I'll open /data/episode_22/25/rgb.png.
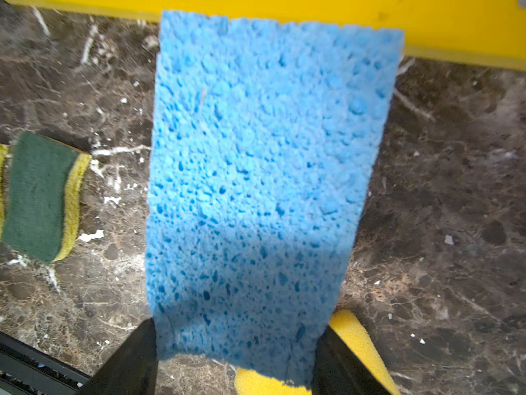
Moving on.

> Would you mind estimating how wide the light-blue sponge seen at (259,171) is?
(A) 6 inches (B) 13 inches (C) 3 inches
C
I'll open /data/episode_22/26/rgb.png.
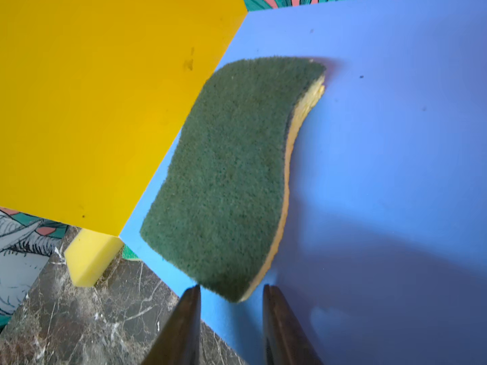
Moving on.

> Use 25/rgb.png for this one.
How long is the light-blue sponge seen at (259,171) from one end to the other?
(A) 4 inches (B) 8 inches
A
